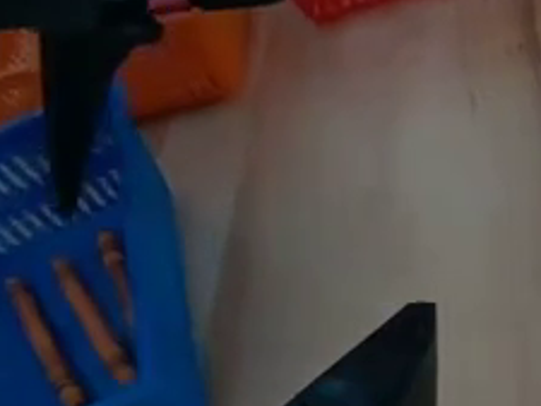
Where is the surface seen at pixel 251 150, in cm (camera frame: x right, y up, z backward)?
(-0.7, 2.4, -36.6)

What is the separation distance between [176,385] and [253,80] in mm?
175

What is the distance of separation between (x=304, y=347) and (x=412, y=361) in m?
0.210

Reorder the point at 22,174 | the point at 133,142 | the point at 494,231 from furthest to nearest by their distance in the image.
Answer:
the point at 22,174
the point at 133,142
the point at 494,231

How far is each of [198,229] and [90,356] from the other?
0.066 m

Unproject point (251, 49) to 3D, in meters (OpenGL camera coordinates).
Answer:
(-0.008, 0.078, -0.410)

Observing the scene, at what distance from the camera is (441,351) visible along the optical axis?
26.4 centimetres

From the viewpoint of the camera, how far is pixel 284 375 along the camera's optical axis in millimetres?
287

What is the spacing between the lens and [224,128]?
38.3 centimetres

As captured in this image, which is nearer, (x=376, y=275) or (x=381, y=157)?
(x=376, y=275)

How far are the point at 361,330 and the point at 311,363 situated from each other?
0.070 feet

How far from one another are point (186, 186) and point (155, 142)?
0.040m

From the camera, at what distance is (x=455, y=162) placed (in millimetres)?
309

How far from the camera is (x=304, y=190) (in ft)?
1.103

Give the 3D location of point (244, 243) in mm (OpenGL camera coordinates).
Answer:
(-9, -17, -334)

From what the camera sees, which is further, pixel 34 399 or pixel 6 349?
pixel 6 349

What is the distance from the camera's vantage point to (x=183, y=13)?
351mm

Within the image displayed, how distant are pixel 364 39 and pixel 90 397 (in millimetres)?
198

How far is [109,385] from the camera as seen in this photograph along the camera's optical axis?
32.1 cm

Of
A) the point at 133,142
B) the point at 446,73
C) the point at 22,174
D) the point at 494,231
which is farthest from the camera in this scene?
the point at 22,174

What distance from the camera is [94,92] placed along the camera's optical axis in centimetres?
27.3

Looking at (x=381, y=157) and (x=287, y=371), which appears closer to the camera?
(x=287, y=371)

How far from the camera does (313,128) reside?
1.171 ft
